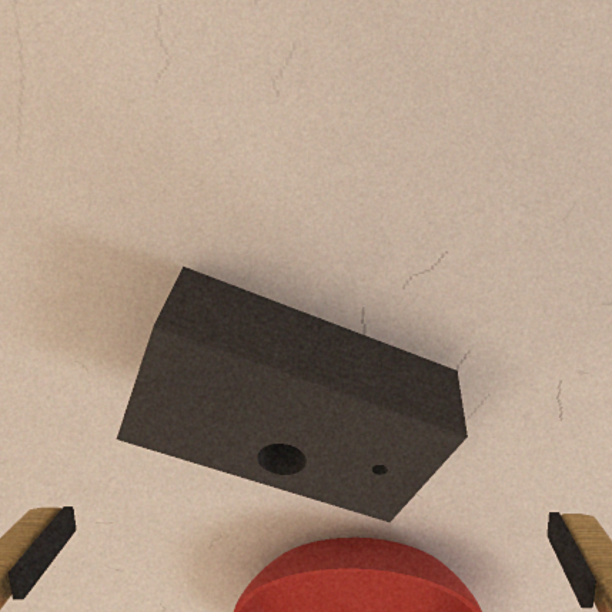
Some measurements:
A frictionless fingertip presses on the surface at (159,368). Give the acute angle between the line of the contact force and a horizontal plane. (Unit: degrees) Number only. 90
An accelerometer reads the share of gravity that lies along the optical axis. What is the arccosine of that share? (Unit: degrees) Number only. 38
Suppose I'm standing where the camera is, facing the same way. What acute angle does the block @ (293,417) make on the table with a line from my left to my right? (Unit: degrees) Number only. 22
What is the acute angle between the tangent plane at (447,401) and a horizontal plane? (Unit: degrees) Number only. 90
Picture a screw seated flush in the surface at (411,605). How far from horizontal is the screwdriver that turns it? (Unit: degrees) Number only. 90
